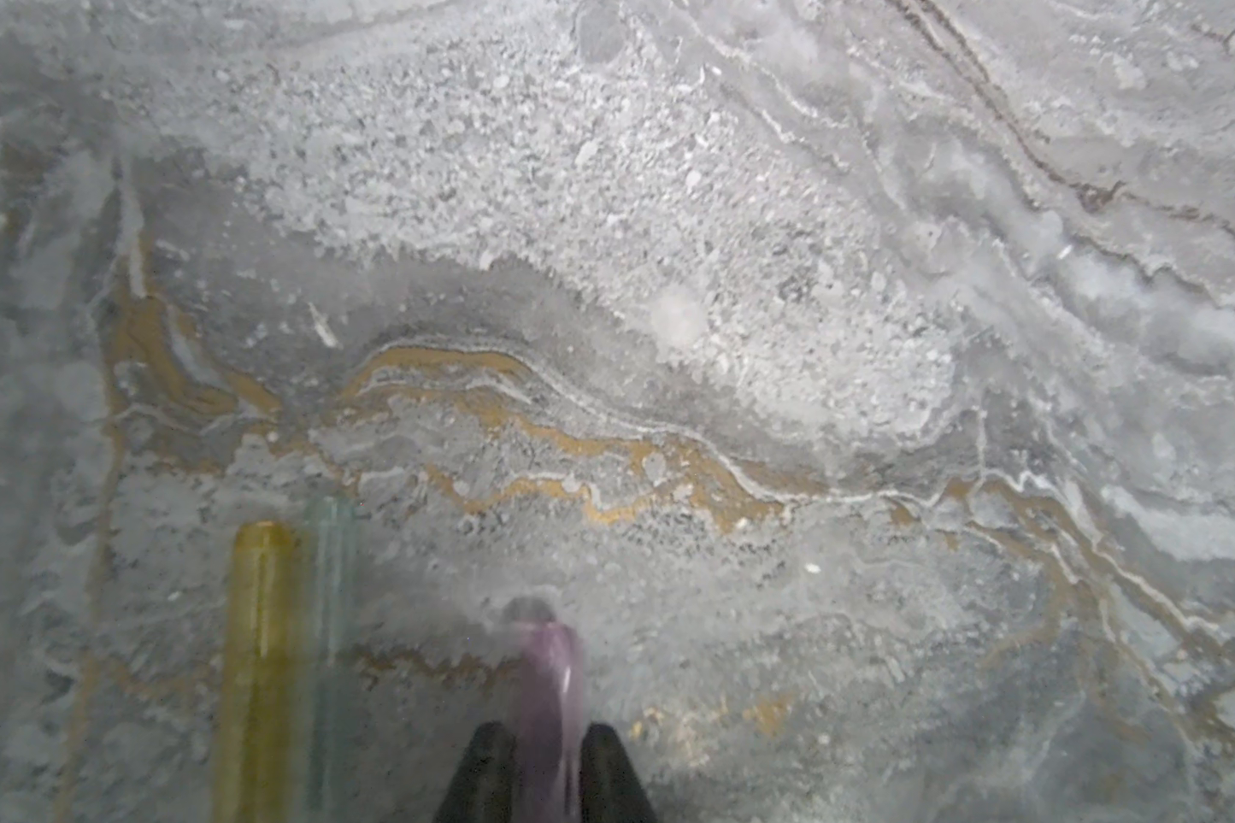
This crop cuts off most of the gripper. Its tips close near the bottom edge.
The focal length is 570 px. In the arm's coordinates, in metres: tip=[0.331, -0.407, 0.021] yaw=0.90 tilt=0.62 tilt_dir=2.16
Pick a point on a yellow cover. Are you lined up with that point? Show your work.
Yellow cover: pixel (261, 665)
Where the gripper would land if lowered straight down: (549, 763)
Offset right in the image ≈ -0.046 m
Offset up in the image ≈ 0.017 m
Image right, in the arm's axes = (cos(yaw), sin(yaw)) = (cos(0.90), sin(0.90)) = (0.622, 0.783)
Image up, in the arm's axes = (-sin(yaw), cos(yaw)) = (-0.783, 0.622)
Move = offset right × image right + offset up × image up = -0.046 × (0.622, 0.783) + 0.017 × (-0.783, 0.622) = (-0.042, -0.025) m
New position = tip + move = (0.331, -0.407) + (-0.042, -0.025) = (0.289, -0.432) m
Distance to move = √((-0.042)² + (-0.025)²) = 0.049 m
Lined up (within 0.02 m)? 0.049 ≥ 0.02, so no
